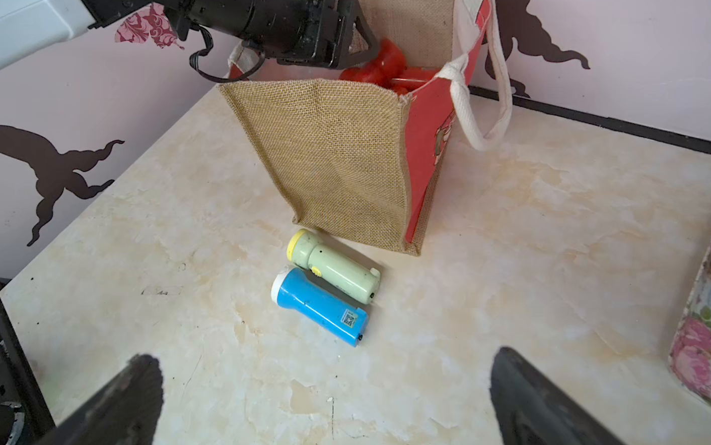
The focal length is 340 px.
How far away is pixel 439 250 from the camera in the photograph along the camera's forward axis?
1.475 ft

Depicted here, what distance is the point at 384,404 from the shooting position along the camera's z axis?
382 mm

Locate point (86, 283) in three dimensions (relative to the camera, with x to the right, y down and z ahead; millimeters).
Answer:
(-439, 92, 527)

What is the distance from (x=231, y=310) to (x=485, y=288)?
1.058ft

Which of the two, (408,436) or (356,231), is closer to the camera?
(408,436)

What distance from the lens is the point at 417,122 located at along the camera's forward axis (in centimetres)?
29.4

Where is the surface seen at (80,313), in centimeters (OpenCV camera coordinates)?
(-42.5, 13.0, 50.4)

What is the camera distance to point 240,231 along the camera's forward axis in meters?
0.52

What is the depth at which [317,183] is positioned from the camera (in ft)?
1.34

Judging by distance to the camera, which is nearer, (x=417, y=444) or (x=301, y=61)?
(x=301, y=61)

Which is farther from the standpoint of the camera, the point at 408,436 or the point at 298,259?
the point at 298,259

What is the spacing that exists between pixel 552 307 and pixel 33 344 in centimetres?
70.7

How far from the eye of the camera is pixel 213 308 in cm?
46.7

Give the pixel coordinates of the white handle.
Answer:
(490, 98)

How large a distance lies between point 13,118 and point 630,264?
914 mm

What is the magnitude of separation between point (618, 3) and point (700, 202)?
239mm

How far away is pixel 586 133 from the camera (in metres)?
0.49

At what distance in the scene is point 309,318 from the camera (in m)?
0.41
